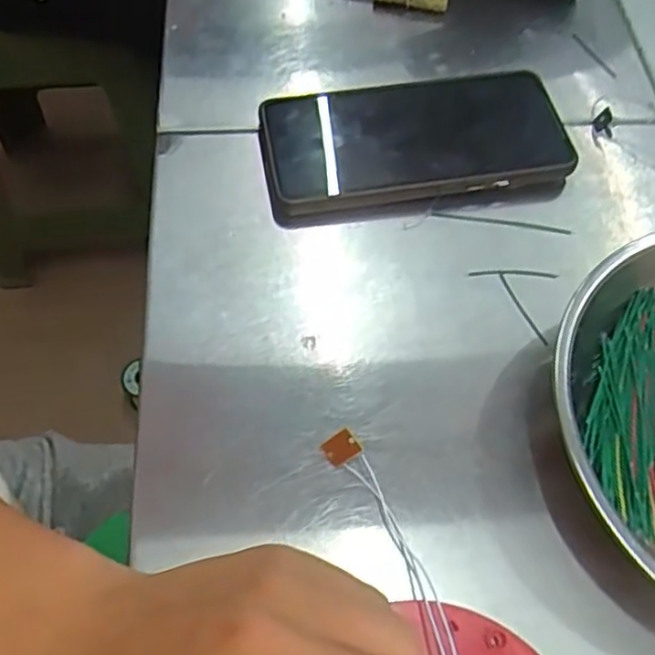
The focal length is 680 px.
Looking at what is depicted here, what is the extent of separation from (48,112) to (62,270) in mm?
378

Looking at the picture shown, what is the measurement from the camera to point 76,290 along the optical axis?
1218 mm

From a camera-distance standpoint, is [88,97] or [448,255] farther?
[88,97]

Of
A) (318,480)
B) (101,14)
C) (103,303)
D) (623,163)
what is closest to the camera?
(318,480)

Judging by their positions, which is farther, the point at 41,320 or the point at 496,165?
the point at 41,320

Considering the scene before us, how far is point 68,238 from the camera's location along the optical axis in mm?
1214

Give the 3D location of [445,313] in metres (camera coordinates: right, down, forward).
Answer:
(0.057, -0.007, 0.330)

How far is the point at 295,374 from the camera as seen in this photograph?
1.025 ft

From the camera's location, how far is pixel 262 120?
377 millimetres

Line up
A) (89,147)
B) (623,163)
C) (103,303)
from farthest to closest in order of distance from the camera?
(89,147) → (103,303) → (623,163)

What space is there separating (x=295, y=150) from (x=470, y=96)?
0.11 metres

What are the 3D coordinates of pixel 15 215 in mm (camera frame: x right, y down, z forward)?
(-546, -196, 1188)

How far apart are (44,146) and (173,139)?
114.8 cm

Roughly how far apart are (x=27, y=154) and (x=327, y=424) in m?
1.30

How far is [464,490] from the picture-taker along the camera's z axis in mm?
292

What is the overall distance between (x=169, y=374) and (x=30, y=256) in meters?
1.04

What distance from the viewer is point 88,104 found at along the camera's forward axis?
1318 mm

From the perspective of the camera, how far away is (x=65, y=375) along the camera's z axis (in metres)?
1.26

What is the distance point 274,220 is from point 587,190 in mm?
174

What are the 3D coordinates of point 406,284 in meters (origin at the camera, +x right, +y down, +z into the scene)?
(0.039, -0.021, 0.338)

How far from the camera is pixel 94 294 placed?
1.22 metres

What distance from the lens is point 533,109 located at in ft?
1.25

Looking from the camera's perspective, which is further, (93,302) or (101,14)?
(93,302)
